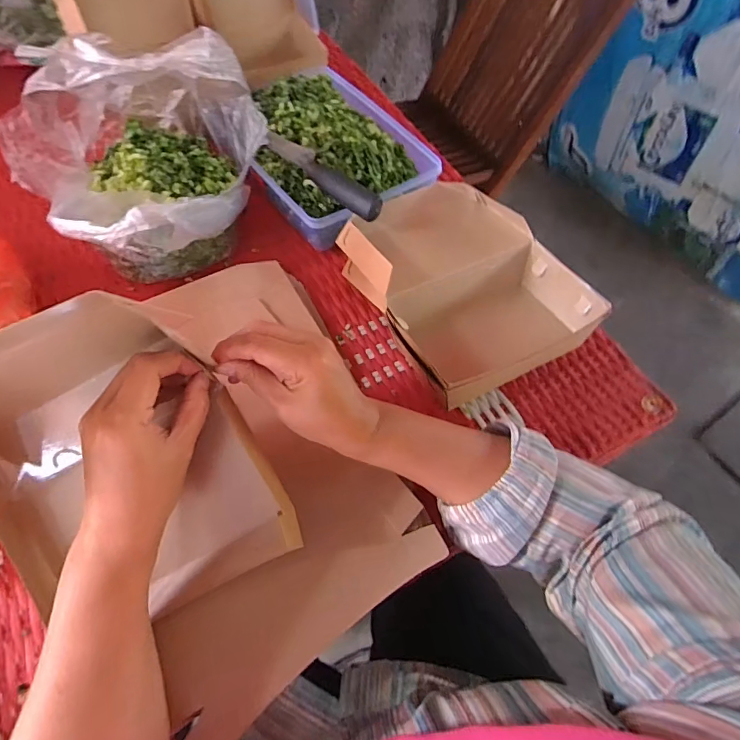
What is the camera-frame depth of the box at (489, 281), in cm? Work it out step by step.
Edge pixels: (398, 196), (535, 369)
True size across the line of sight ≈ 23.5 cm
Apparent size = √((535 - 398)² + (369 - 196)²) = 221 px
Focal length ≈ 460 px
Depth = focal length · true size / apparent size = 460 · 23.5 / 221 = 48.9 cm
